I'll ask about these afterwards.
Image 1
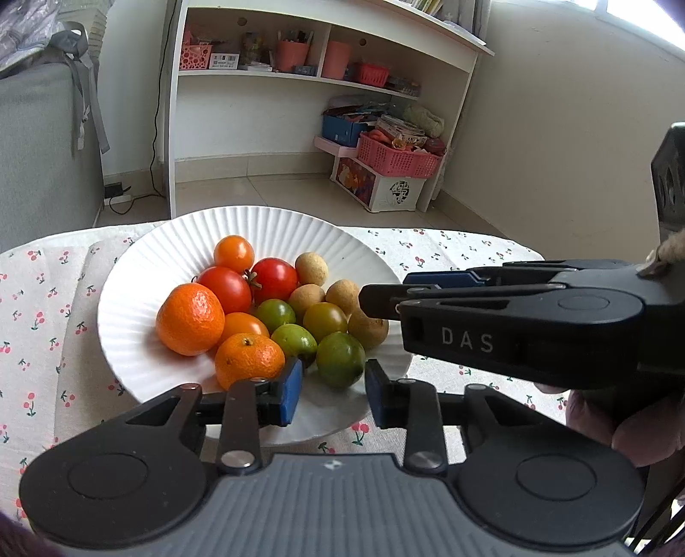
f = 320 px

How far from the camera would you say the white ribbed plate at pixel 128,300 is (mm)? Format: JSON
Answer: {"result_mm": 176}
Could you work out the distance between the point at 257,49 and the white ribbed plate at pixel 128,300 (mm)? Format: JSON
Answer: {"result_mm": 1030}
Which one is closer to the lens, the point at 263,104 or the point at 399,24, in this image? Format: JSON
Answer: {"result": "point at 399,24"}
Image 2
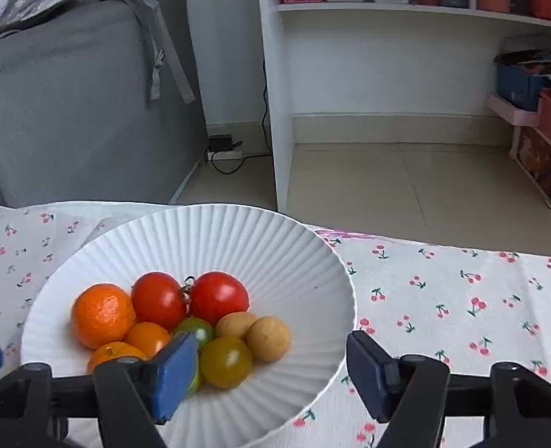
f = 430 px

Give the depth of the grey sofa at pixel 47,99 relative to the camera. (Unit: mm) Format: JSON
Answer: {"result_mm": 501}
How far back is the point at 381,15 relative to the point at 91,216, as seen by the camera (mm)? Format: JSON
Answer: {"result_mm": 652}
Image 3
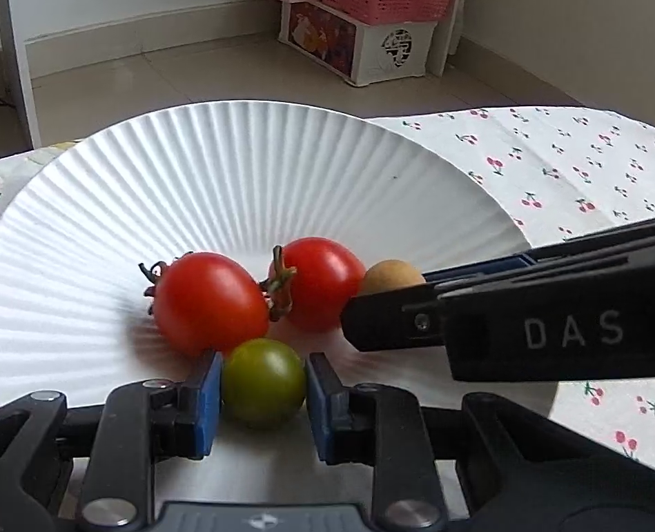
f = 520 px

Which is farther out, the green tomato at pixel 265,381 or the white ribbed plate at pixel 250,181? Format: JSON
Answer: {"result": "white ribbed plate"}
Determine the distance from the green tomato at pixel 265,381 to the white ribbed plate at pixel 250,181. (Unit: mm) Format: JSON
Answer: {"result_mm": 120}
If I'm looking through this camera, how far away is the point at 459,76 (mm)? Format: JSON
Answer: {"result_mm": 1239}
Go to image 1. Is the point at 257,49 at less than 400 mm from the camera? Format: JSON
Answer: {"result": false}
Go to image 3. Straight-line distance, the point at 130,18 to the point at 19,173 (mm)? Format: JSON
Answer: {"result_mm": 1017}
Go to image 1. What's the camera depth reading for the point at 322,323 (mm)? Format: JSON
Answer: {"result_mm": 197}
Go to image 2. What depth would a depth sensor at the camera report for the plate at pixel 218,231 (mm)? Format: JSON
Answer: {"result_mm": 321}
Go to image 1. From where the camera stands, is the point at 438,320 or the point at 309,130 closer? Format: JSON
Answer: {"result": "point at 438,320"}
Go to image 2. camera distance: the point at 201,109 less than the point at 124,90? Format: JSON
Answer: {"result": false}
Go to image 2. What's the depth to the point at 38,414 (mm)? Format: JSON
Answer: {"result_mm": 62}
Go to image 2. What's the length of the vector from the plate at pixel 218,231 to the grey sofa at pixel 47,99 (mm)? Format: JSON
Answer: {"result_mm": 367}
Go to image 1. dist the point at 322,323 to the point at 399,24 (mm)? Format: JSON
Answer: {"result_mm": 931}
